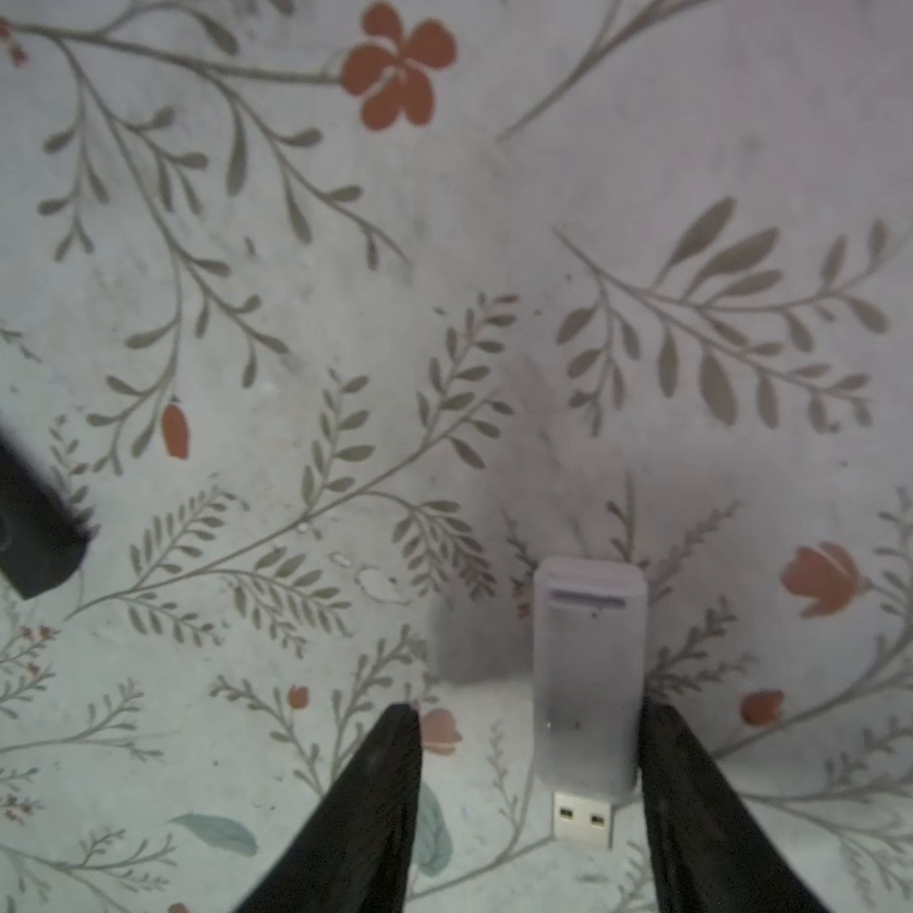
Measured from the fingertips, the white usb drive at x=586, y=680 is 0.6 inches away.
